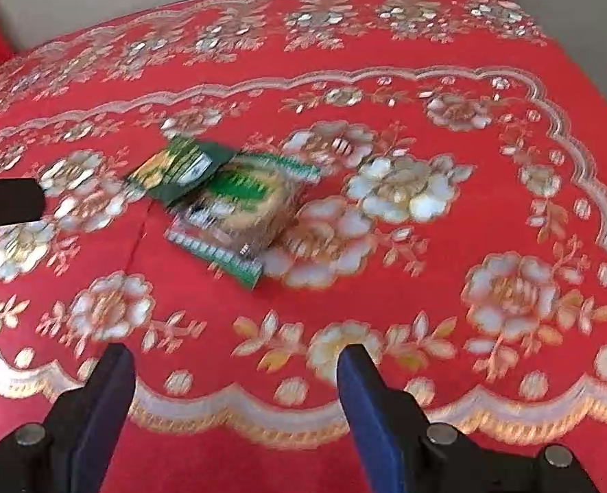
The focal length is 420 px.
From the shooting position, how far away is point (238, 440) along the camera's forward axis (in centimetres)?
15.7

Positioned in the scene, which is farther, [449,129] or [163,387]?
[449,129]

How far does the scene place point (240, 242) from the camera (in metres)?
0.20

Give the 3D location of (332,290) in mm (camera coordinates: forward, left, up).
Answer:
(198, -14, -21)

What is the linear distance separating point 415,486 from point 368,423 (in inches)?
0.94

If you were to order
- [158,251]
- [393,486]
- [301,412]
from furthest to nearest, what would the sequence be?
1. [158,251]
2. [301,412]
3. [393,486]

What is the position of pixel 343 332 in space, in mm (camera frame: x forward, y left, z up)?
(184, -18, -38)

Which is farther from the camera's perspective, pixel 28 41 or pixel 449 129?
pixel 28 41

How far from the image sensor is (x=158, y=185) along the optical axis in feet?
0.78

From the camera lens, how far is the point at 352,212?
0.23 metres

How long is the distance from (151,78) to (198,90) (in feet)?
0.25

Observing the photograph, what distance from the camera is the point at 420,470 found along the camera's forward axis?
7.2 cm

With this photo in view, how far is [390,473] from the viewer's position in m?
0.07

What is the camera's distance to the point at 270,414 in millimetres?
164

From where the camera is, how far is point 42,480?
0.06 meters

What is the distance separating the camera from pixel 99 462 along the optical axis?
0.07m

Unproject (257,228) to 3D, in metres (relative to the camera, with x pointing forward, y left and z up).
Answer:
(0.206, 0.022, 0.009)

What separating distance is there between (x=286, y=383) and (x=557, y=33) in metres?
0.67

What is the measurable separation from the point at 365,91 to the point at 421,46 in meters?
0.10

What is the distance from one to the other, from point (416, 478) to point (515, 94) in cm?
29.9

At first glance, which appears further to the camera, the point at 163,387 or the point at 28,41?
the point at 28,41

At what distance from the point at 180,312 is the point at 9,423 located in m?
0.11

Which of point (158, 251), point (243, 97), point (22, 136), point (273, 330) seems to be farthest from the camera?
point (22, 136)
